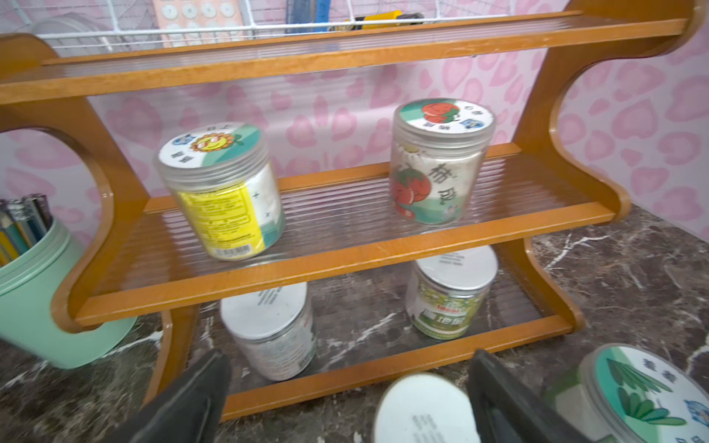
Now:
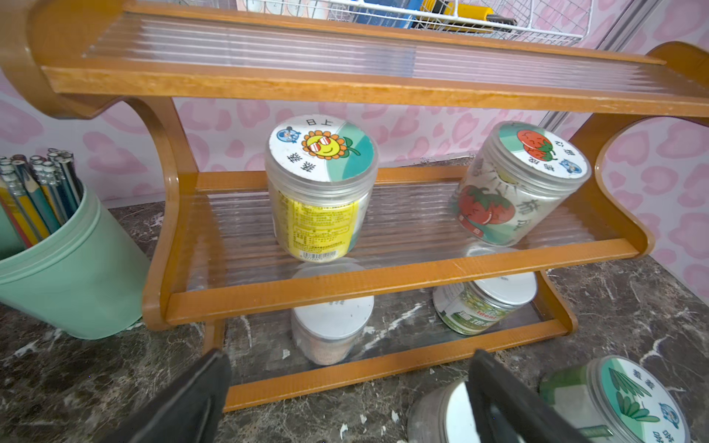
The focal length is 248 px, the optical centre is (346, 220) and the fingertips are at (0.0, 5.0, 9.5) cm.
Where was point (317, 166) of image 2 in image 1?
[194, 158]
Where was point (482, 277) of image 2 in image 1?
[412, 259]
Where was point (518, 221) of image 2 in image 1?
[440, 192]
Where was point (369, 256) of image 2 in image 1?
[289, 249]
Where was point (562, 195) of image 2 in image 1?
[470, 152]
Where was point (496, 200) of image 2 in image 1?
[409, 174]
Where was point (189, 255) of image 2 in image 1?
[124, 267]
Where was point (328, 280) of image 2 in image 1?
[238, 273]
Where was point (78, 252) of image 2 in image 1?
[46, 273]
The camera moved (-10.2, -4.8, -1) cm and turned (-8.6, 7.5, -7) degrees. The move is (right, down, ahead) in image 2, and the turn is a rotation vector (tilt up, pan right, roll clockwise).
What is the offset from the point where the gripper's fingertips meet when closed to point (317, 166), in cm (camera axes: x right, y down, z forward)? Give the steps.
Match in image 1: (194, 158)
Lens distortion: small
Without the rotation = (194, 158) rotated by (8.6, -7.5, 7) degrees = (147, 84)
Parallax in x = 147 − 317 = -170 px
Pixels from centre = 147 − 346 = -199 px
Depth = (focal length × move right − pixels from centre × move ahead) ÷ parallax = (248 × (-10.2) − (-199) × (-1)) ÷ (-170) = (-2529.6 − 199) ÷ (-170) = -2728.6 ÷ (-170) = 16.1 cm
Right of the camera ≈ -1.9 cm
Down from the camera ≈ -3.3 cm
From the fingertips = (right, down, depth) − fingertips = (-1.9, -3.3, 16.1) − (0.0, 5.0, 9.5) = (-1.9, -8.3, 6.6) cm
Would the fingertips close on that exact spot? no
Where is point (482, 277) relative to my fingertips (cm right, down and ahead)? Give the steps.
Match in image 1: (412, 259)
Lens distortion: small
Without the rotation = (412, 259) rotated by (8.6, -7.5, 7) degrees = (375, 227)
Parallax in x = 375 − 482 = -107 px
Pixels from centre = 375 − 346 = 29 px
Depth = (focal length × move right − pixels from centre × move ahead) ÷ parallax = (248 × (-10.2) − 29 × (-1)) ÷ (-107) = (-2529.6 − (-29)) ÷ (-107) = -2500.6 ÷ (-107) = 23.4 cm
Right of the camera ≈ 12.9 cm
Down from the camera ≈ 5.1 cm
From the fingertips = (right, down, depth) − fingertips = (12.9, 5.1, 23.4) − (0.0, 5.0, 9.5) = (12.9, 0.1, 13.9) cm
Would the fingertips close on that exact spot? no
